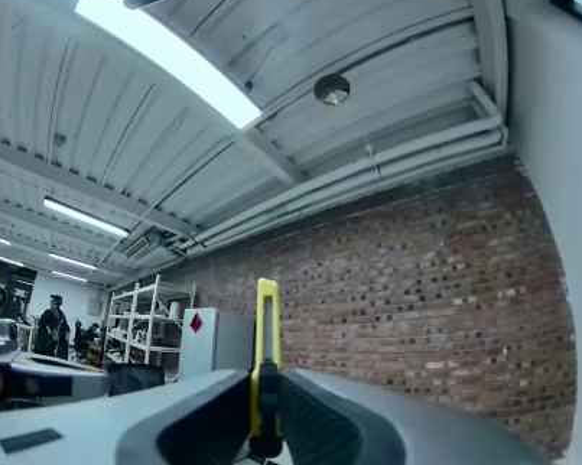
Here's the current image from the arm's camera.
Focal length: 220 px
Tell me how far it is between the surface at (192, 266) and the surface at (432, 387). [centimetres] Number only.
326.7
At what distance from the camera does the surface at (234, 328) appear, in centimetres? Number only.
177.3
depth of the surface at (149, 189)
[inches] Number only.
89.2
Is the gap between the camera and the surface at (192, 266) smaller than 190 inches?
Yes
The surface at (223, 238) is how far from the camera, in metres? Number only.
2.523
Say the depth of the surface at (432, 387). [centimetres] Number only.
108.1
